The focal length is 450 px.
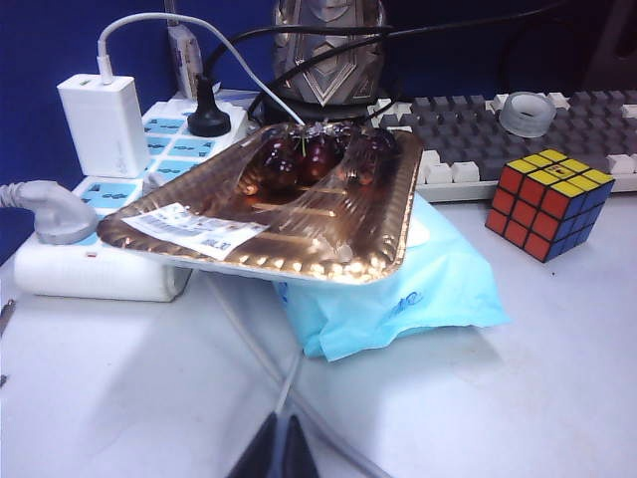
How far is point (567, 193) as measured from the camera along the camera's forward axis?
312 mm

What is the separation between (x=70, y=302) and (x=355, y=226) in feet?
0.663

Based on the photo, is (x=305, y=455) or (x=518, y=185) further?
(x=518, y=185)

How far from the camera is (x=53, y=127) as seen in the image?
33.2 cm

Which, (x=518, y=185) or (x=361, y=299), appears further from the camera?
(x=518, y=185)

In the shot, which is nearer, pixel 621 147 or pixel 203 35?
pixel 621 147

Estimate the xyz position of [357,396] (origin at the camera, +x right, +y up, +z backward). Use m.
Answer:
(0.017, -0.084, -0.243)

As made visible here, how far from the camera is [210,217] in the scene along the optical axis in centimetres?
21.8

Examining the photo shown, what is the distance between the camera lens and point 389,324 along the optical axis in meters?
0.243

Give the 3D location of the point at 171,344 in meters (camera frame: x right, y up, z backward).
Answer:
(-0.091, -0.061, -0.267)

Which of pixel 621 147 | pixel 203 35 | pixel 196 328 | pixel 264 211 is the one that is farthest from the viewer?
pixel 203 35

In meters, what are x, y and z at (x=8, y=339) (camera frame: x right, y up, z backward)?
(-0.188, -0.058, -0.267)

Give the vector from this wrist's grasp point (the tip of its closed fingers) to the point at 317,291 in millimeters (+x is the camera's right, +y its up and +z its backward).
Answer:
(4, 12, -131)

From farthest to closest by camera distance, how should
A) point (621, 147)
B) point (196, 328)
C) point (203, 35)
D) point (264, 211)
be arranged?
point (203, 35)
point (621, 147)
point (196, 328)
point (264, 211)

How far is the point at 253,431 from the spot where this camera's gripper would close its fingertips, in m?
0.144

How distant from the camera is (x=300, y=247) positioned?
18.3 centimetres

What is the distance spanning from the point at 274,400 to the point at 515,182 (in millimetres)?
236

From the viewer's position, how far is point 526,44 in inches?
22.60

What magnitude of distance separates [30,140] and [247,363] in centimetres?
21.7

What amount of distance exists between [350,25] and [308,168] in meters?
0.217

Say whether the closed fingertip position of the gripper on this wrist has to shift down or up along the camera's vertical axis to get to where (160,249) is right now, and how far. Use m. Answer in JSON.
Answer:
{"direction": "up", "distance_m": 0.034}

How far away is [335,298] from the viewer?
221 mm

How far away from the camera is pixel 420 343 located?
274 millimetres

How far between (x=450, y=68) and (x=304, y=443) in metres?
0.598

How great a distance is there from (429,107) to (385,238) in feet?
1.125

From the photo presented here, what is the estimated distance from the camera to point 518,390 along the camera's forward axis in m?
0.249

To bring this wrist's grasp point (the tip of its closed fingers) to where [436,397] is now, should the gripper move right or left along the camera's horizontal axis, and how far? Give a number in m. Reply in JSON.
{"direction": "right", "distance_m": 0.068}
